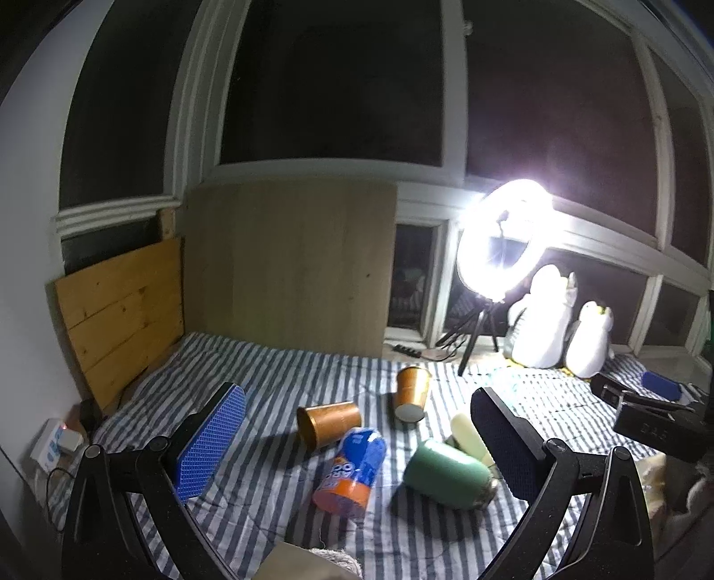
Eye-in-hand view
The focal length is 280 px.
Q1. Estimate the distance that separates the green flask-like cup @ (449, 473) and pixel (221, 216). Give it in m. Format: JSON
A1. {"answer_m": 0.723}

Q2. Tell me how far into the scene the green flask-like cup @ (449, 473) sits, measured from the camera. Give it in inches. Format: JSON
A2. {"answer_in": 11.1}

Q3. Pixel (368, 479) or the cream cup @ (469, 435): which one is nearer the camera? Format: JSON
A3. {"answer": "pixel (368, 479)"}

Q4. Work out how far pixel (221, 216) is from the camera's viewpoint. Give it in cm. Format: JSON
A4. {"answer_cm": 62.3}

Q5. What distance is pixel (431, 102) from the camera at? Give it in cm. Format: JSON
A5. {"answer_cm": 52.3}

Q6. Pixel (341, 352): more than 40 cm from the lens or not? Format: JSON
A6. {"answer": true}

